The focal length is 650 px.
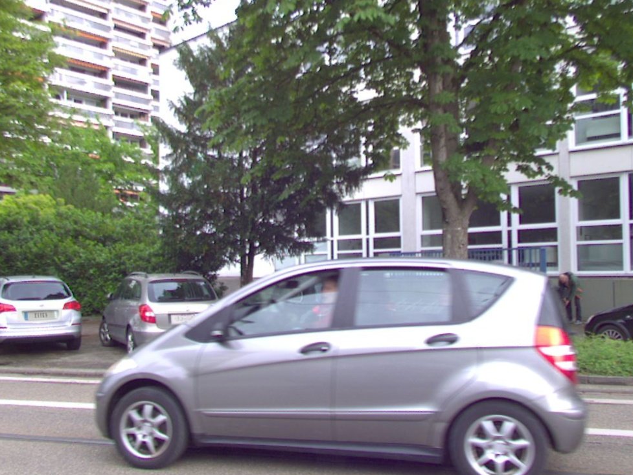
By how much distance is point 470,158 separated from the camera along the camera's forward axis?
11.7 meters

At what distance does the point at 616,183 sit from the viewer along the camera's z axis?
21.8 meters

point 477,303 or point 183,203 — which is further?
point 183,203

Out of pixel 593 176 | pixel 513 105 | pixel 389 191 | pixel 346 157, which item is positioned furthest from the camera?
pixel 389 191

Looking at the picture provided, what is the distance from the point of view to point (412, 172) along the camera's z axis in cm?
2344

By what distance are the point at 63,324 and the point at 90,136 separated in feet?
145

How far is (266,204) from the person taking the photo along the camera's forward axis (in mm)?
15638

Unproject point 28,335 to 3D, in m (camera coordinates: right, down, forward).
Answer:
(-5.22, 1.74, 11.57)

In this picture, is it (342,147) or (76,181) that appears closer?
(342,147)

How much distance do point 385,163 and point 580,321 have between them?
12544 millimetres

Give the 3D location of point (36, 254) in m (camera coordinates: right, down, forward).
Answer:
(-8.28, 0.48, 18.91)

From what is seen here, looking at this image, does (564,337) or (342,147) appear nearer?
(564,337)

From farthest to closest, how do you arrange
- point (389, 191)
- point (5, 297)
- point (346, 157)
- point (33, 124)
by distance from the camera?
1. point (389, 191)
2. point (33, 124)
3. point (346, 157)
4. point (5, 297)

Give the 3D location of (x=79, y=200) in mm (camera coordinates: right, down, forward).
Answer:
(-14767, -2245, 39903)

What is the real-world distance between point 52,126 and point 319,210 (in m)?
7.63

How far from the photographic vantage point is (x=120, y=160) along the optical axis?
172ft

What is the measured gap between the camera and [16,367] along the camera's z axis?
10.5 meters

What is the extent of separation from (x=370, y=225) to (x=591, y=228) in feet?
25.3

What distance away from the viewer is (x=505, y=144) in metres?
11.9

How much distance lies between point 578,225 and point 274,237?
9395 millimetres

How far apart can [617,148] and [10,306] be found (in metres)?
16.4

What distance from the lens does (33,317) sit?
11836 millimetres

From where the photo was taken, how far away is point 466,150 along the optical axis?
1203 cm
